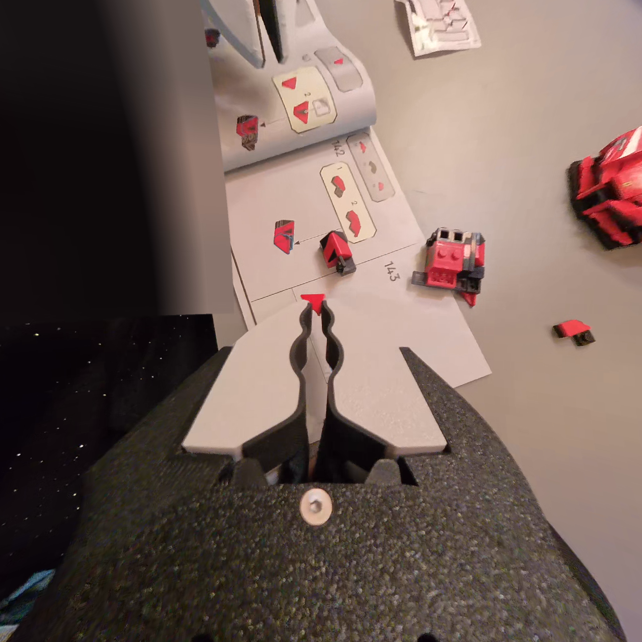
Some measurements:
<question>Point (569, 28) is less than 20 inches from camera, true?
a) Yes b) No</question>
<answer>a</answer>
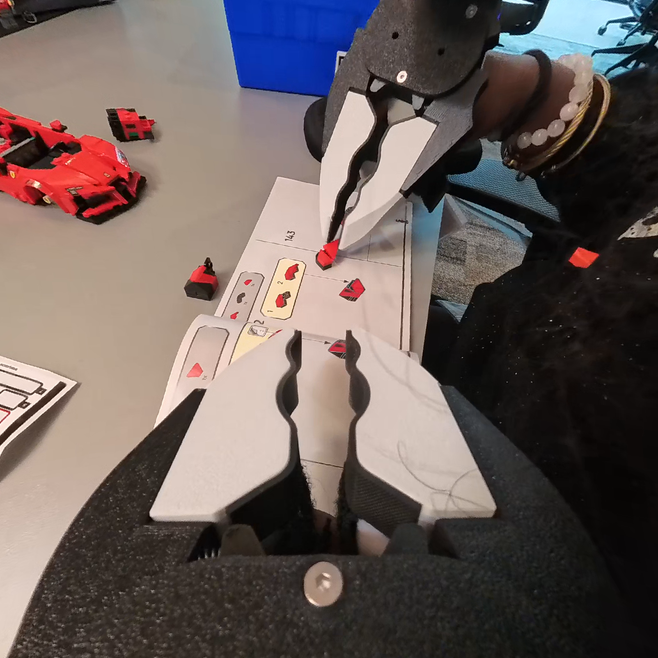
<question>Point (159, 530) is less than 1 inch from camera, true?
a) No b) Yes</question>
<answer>a</answer>
